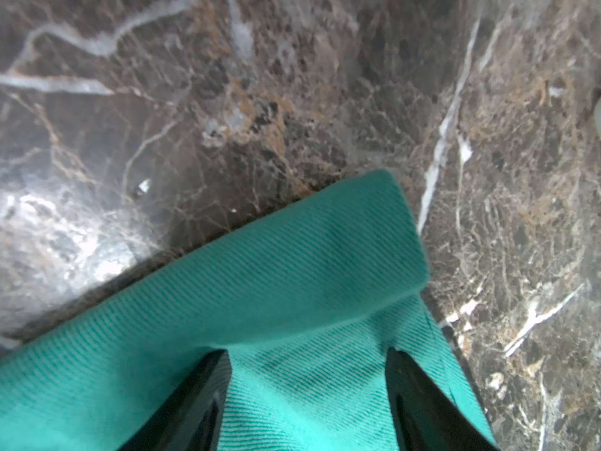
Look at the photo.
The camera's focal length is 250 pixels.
Prompt: Tell me the gap between the fingertips and the teal cloth at (322, 257).
Response: ~0.040 m

